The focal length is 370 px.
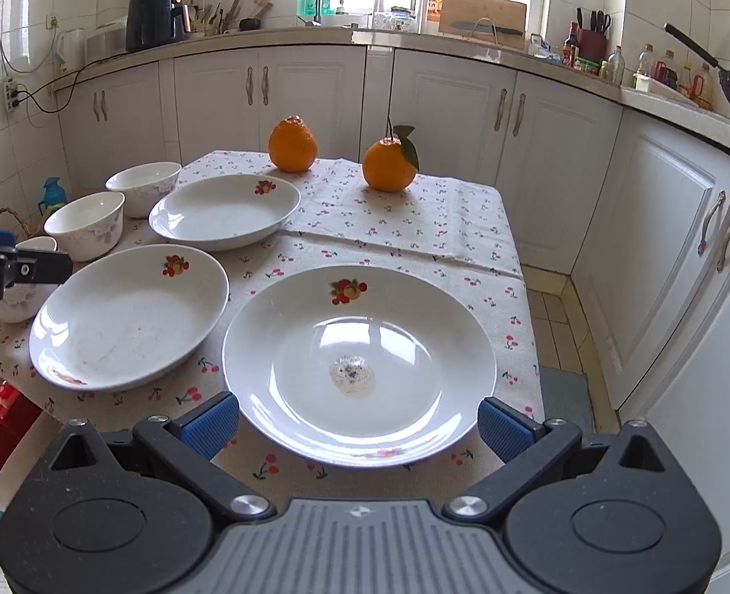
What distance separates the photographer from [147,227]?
1.364 feet

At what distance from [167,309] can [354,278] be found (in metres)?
0.17

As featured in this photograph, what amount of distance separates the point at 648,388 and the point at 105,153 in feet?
7.29

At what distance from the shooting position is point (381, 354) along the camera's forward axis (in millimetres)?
272

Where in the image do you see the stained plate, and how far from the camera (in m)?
(360, 363), 0.264 m

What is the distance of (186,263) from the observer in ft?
1.04

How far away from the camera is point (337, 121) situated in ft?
3.77

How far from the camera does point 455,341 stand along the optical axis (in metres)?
0.27

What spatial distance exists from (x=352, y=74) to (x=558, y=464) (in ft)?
4.05

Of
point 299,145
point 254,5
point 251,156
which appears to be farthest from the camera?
point 254,5

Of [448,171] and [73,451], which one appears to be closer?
[73,451]

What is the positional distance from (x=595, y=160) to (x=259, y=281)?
46.40 inches

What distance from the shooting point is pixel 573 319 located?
3.872 ft

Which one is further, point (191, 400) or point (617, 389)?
point (617, 389)

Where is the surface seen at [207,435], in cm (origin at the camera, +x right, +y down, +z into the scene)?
(-4.9, 4.3, 10.2)

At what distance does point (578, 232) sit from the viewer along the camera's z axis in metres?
1.17

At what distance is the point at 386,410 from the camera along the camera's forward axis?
0.755 ft

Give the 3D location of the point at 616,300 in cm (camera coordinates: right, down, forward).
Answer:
(72.4, 0.4, 89.1)
